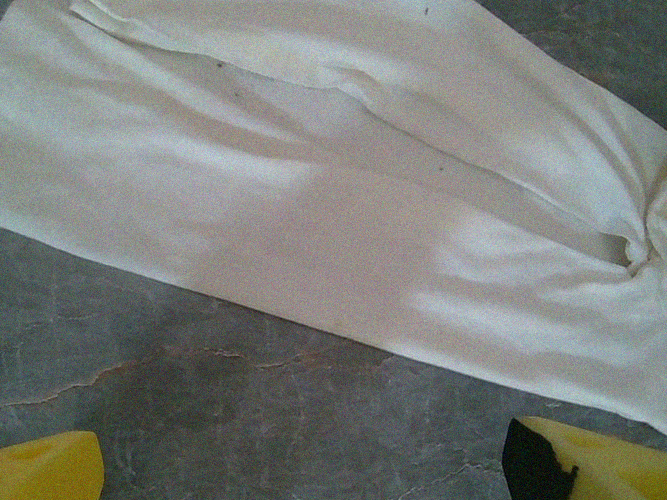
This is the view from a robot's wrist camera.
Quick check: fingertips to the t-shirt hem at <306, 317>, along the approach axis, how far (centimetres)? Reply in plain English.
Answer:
The forward distance from the fingertips along the tool axis to the t-shirt hem at <306, 317> is 14.0 centimeters.
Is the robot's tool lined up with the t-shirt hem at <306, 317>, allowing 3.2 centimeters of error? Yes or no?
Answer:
No
